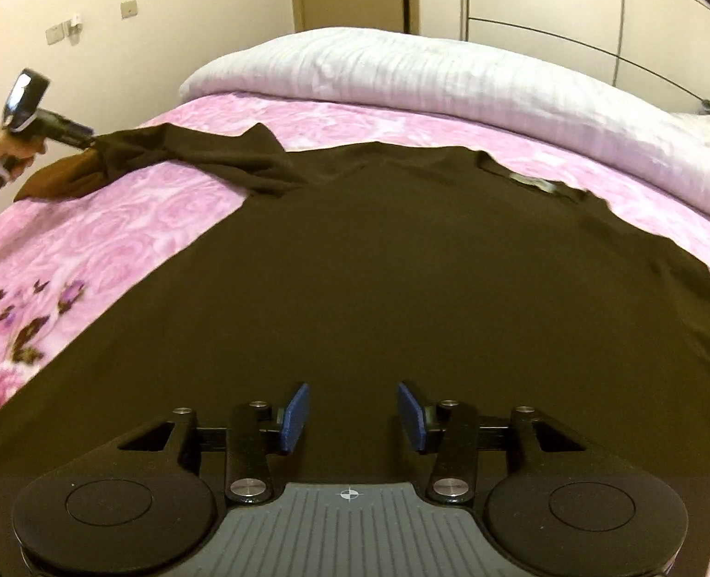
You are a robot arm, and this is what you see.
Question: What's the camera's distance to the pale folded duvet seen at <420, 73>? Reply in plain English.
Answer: In this image, the depth of the pale folded duvet seen at <420, 73> is roughly 55.5 cm.

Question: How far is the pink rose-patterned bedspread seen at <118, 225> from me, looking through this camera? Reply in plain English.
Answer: Relative to the camera, the pink rose-patterned bedspread seen at <118, 225> sits at a depth of 34.1 cm.

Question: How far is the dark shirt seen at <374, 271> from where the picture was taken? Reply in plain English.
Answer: The z-distance from the camera to the dark shirt seen at <374, 271> is 25.3 cm.

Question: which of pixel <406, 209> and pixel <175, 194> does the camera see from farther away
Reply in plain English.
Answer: Comparing pixel <406, 209> with pixel <175, 194>, the object at greater depth is pixel <175, 194>.

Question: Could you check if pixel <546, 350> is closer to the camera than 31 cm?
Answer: yes

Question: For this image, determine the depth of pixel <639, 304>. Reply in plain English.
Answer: The photo places pixel <639, 304> at a depth of 21.7 cm.

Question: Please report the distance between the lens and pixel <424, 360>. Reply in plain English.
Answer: Pixel <424, 360> sits 19.3 cm from the camera.

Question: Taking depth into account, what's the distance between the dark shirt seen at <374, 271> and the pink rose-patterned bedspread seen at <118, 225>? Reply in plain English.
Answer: In the real scene, the dark shirt seen at <374, 271> and the pink rose-patterned bedspread seen at <118, 225> are separated by 31.9 cm, point to point.

